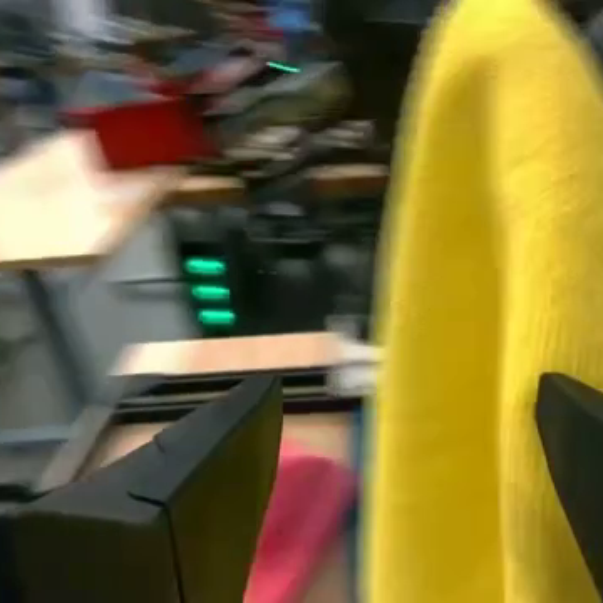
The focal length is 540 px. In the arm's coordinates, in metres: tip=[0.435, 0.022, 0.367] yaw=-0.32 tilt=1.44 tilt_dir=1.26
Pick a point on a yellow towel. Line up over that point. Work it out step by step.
Yellow towel: pixel (566, 240)
Spot straight below the gripper: (427, 580)
Gap right in the image ≈ 0.034 m
Gap up in the image ≈ 0.019 m
Image right, in the arm's axes = (cos(yaw), sin(yaw)) = (cos(-0.32), sin(-0.32)) = (0.949, -0.315)
Image up, in the arm's axes = (-sin(yaw), cos(yaw)) = (0.315, 0.949)
Move = gap right × image right + gap up × image up = 0.034 × (0.949, -0.315) + 0.019 × (0.315, 0.949) = (0.038, 0.007) m
New position = tip + move = (0.435, 0.022) + (0.038, 0.007) = (0.473, 0.029) m
Length of the move = √(0.038² + 0.007²) = 0.039 m
Lined up before moving (within 0.02 m)? 0.039 ≥ 0.02, so no
